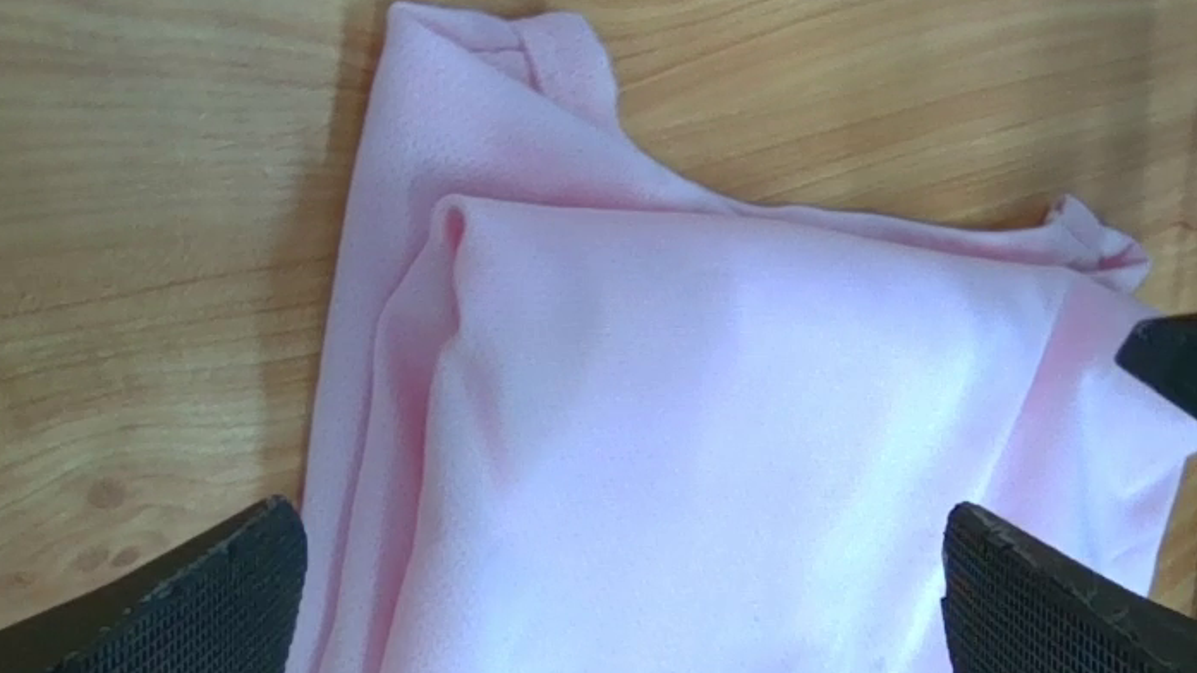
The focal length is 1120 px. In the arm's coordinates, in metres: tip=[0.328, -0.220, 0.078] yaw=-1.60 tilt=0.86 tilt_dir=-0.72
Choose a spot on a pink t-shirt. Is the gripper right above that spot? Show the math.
Pink t-shirt: at (674, 588)
Where the gripper would land: (461, 451)
Offset right in the image: about 0.046 m
Offset up in the image: about -0.037 m
Image right, in the arm's axes = (cos(yaw), sin(yaw)) = (cos(-1.60), sin(-1.60)) = (-0.029, -1.000)
Image up, in the arm's axes = (-sin(yaw), cos(yaw)) = (1.000, -0.029)
Move = offset right * image right + offset up * image up = 0.046 * (-0.029, -1.000) + (-0.037) * (1.000, -0.029) = (-0.038, -0.045) m
Target = tip + move = (0.328, -0.220) + (-0.038, -0.045) = (0.290, -0.265) m
Length of the move = sqrt((-0.038)^2 + (-0.045)^2) = 0.059 m
Lined up (within 0.02 m)? 0.059 >= 0.02, so no
